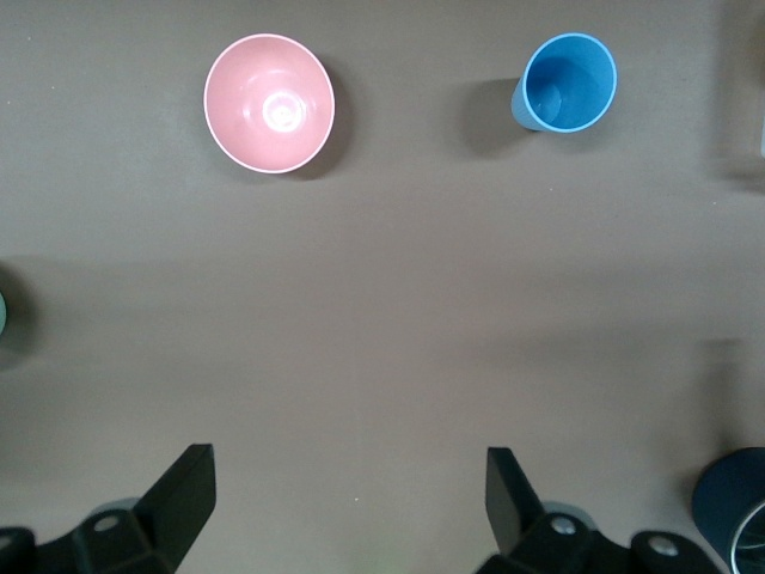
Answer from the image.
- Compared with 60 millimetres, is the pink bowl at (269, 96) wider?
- yes
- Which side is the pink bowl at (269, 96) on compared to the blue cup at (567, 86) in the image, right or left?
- left
